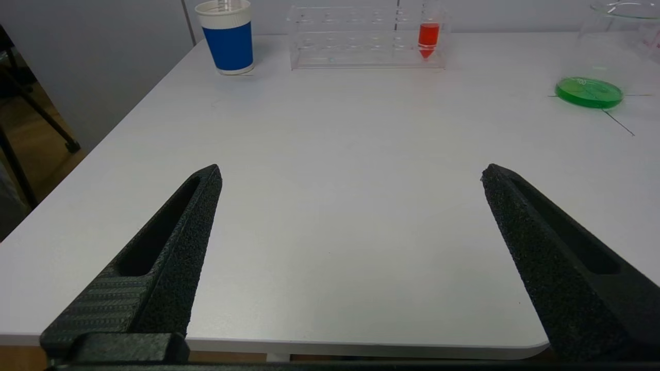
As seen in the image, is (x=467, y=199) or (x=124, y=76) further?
(x=124, y=76)

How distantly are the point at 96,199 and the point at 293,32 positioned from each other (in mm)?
383

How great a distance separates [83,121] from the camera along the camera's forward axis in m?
0.889

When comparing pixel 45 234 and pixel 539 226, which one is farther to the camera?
pixel 45 234

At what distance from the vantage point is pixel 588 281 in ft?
0.235

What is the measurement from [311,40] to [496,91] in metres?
0.280

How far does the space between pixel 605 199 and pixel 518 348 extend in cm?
18.0

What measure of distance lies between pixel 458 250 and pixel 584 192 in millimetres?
146

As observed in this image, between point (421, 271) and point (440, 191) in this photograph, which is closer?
point (421, 271)

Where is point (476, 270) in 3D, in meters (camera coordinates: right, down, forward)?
(0.110, 0.064, 0.243)

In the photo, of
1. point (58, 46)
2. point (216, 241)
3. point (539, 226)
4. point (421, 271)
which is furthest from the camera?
point (58, 46)

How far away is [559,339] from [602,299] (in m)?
0.019

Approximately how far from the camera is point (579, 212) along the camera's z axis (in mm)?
282

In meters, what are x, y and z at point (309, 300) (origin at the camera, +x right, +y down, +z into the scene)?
(-0.012, 0.081, 0.230)

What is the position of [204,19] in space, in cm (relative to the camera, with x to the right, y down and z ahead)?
(-16.7, -22.3, 45.1)

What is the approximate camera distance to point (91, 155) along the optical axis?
36.4 centimetres

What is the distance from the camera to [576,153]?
34.1 centimetres

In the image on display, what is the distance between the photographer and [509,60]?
529 mm

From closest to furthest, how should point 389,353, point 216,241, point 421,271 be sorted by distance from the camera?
1. point 389,353
2. point 421,271
3. point 216,241

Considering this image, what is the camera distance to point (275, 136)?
38.1 centimetres

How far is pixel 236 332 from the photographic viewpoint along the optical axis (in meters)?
0.214

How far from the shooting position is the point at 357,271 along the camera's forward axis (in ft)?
0.807

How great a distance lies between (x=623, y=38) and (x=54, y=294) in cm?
59.8
